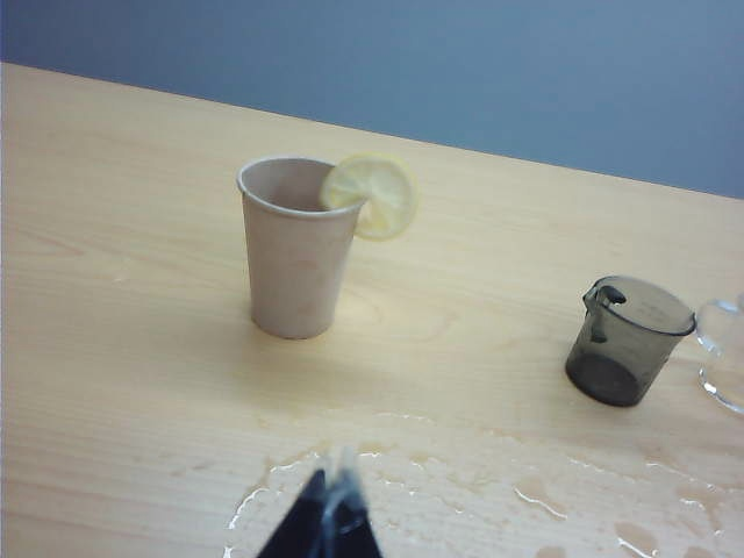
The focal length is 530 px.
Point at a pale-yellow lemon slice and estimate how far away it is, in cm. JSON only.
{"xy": [370, 193], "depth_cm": 29.0}
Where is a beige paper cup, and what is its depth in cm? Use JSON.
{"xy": [293, 249], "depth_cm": 28.4}
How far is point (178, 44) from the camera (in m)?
0.653
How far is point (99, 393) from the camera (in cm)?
27.2
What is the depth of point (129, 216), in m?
0.416
